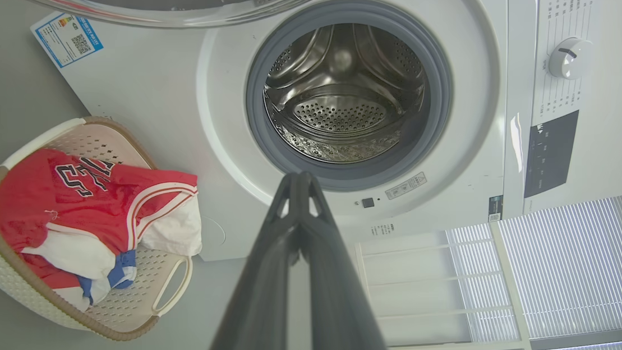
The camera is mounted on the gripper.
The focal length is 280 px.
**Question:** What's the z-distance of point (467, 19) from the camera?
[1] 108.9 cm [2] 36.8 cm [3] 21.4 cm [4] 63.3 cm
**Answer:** 2

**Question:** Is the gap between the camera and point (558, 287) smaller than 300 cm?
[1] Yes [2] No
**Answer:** 1

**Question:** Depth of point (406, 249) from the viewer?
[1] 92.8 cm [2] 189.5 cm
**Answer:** 2

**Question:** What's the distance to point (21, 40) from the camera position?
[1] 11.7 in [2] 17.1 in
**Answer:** 2

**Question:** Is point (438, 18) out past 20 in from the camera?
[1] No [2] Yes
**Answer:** 1

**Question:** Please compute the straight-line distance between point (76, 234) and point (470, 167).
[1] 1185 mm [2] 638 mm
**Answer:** 2

